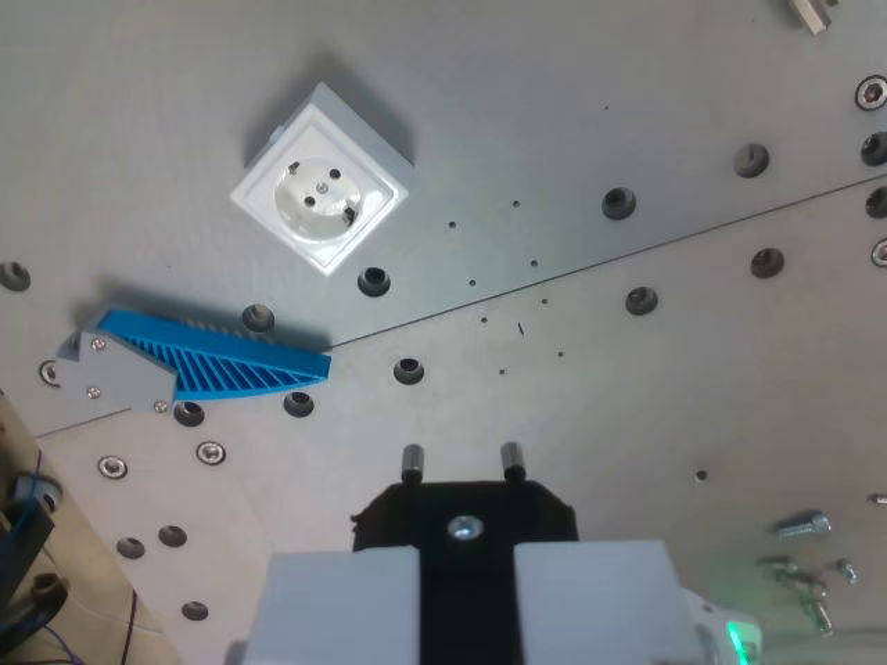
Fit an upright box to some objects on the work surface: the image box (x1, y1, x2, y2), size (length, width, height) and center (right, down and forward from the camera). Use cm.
white power socket: [230, 83, 413, 274]; [6.1, 5.9, 5.1]; [-5.6, -7.6, 41.6] cm

